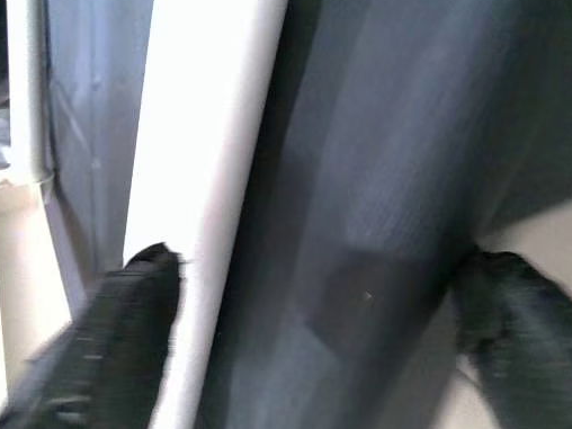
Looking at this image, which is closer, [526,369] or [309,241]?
[526,369]

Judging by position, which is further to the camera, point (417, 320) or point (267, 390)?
point (267, 390)

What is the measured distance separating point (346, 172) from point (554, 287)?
0.167ft

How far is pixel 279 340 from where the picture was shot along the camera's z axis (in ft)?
0.464

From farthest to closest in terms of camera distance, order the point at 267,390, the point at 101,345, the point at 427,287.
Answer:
1. the point at 267,390
2. the point at 427,287
3. the point at 101,345

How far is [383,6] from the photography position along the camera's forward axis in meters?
0.099

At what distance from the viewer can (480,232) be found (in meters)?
0.096

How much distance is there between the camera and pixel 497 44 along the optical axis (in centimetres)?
7.8

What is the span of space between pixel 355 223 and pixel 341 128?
0.023m

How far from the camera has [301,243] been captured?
136 millimetres

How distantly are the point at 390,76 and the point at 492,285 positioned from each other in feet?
0.155

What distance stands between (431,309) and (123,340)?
6.7 centimetres

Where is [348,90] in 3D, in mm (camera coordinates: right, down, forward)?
(15, -29, 108)

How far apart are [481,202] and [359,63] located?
4.1cm

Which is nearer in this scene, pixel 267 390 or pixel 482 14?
pixel 482 14

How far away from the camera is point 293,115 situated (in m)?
0.124

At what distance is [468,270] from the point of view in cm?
9.1

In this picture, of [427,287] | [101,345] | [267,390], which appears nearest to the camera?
[101,345]

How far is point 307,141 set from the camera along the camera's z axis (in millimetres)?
122

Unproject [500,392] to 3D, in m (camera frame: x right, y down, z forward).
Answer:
(0.037, 0.031, 0.080)

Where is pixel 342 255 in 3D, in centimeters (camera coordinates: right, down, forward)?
(1.4, 1.0, 11.7)

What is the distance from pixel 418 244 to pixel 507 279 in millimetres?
18

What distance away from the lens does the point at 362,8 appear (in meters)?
0.105
